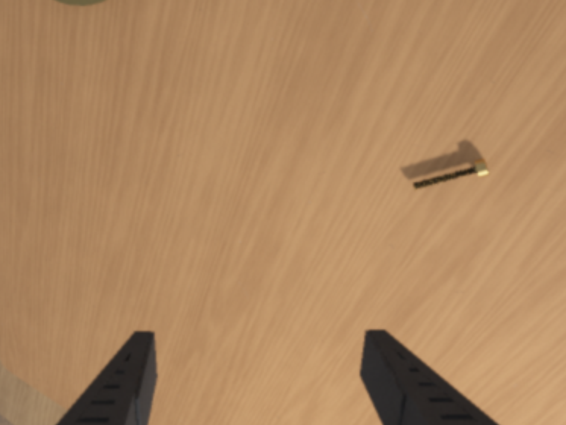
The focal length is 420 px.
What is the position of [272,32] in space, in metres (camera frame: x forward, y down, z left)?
(0.196, -0.082, 0.006)

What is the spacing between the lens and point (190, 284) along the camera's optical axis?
0.898 feet

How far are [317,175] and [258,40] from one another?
2.78 inches

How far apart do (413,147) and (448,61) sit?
0.122 feet

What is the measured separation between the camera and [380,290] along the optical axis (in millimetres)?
236

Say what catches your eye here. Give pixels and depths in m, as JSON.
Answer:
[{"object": "bolt", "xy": [471, 170], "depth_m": 0.194}]

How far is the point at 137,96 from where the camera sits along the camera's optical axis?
8.95 inches

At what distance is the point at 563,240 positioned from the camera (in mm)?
201

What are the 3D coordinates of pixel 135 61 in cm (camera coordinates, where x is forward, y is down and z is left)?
(21.9, -8.1, 8.0)

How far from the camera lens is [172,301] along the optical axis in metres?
0.285

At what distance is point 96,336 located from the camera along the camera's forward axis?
328mm

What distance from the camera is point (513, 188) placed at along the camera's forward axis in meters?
0.197

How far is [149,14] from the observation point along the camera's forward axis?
20.7 cm
